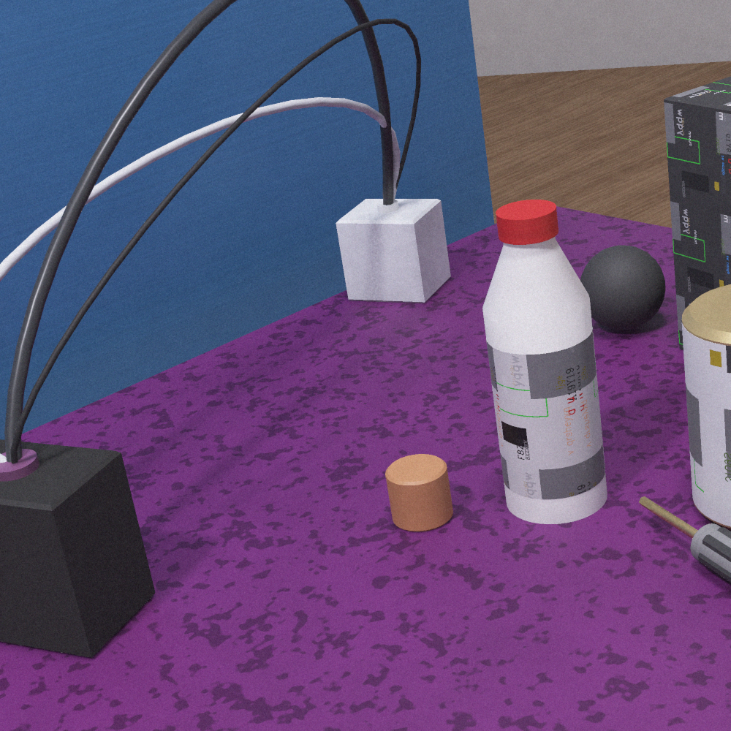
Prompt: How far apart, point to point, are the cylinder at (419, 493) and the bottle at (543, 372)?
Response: 3.8 inches.

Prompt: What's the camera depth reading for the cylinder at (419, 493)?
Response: 29.6 inches.

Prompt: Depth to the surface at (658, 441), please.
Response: 32.1 inches.

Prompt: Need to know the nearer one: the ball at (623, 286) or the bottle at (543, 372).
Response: The bottle.

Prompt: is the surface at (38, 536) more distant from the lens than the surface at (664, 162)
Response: No.

